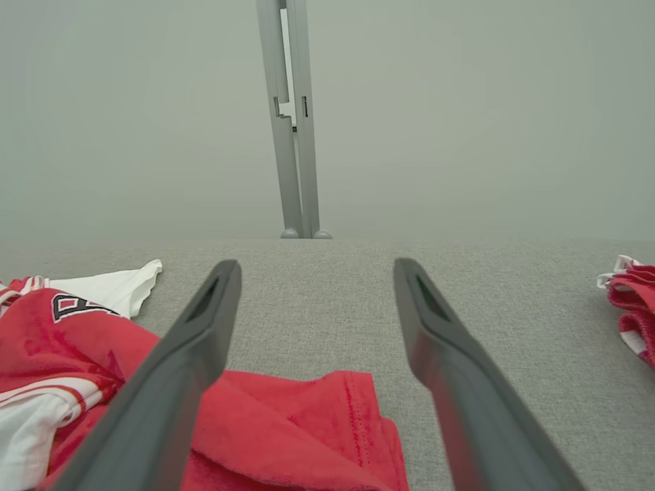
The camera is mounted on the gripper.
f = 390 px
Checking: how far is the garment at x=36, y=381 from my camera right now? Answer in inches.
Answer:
About 9.2 inches
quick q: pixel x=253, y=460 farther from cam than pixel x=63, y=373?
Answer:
No
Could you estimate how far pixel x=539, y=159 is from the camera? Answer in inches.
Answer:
About 27.0 inches
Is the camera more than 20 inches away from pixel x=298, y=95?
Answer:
Yes
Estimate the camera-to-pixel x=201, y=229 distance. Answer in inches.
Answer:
About 32.5 inches
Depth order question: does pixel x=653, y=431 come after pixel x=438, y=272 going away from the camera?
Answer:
No
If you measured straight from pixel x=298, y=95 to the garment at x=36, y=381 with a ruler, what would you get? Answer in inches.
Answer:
About 22.9 inches
